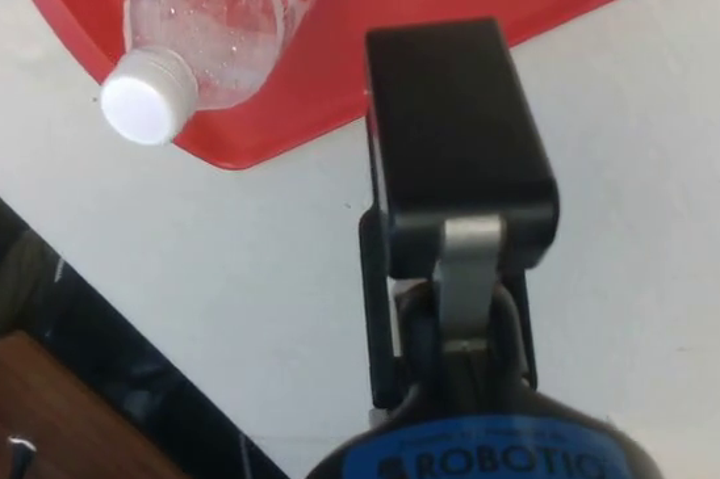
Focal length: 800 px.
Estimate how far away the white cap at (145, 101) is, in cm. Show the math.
True span ≈ 3.7 cm
Edges: (122, 134), (179, 55)
Span in pixels = √((179 − 122)² + (134 − 55)²) = 97 px
Depth = focal length × true span ÷ span in pixels = 800 × 3.7 ÷ 97 = 30.5 cm
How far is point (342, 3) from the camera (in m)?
0.49
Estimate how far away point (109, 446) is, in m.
1.05
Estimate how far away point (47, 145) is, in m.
0.64
